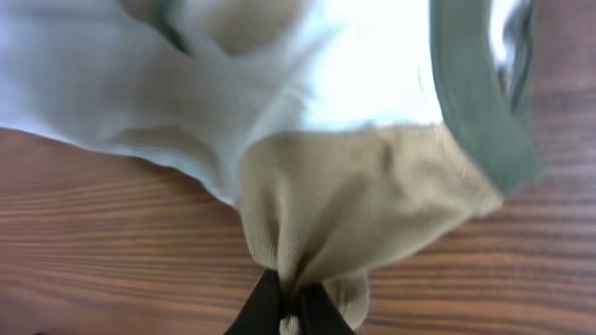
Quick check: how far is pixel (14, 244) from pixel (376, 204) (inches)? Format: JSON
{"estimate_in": 15.1}
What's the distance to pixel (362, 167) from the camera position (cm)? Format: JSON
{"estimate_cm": 12.0}
